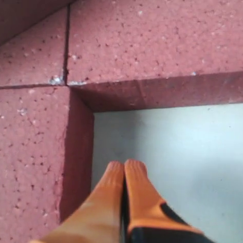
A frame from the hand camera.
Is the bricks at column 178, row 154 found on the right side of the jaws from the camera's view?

Yes

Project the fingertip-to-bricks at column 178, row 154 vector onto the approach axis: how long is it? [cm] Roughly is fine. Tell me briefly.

Roughly 4 cm.

